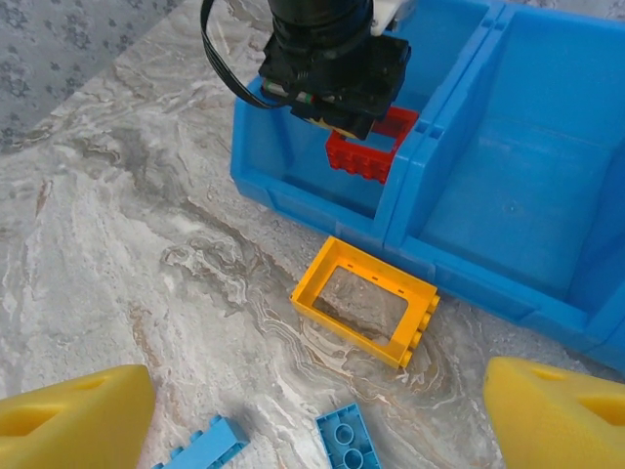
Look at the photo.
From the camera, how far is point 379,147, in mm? about 399mm
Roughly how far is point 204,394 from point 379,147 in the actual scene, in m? about 0.285m
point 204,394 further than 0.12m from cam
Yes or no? yes
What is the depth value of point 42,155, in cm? about 46.8cm
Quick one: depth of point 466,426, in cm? about 26.9cm
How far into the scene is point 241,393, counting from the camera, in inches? about 11.7in
